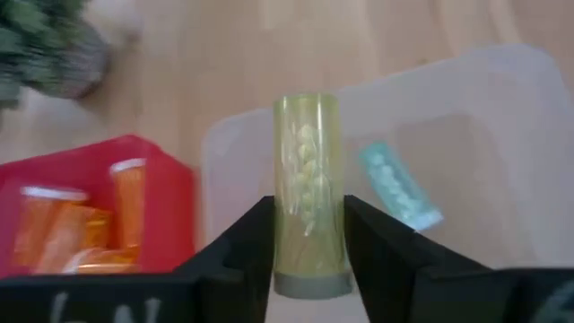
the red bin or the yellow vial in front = yellow vial
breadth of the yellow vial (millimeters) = 23
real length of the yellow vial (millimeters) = 66
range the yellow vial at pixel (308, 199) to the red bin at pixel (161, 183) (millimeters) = 153
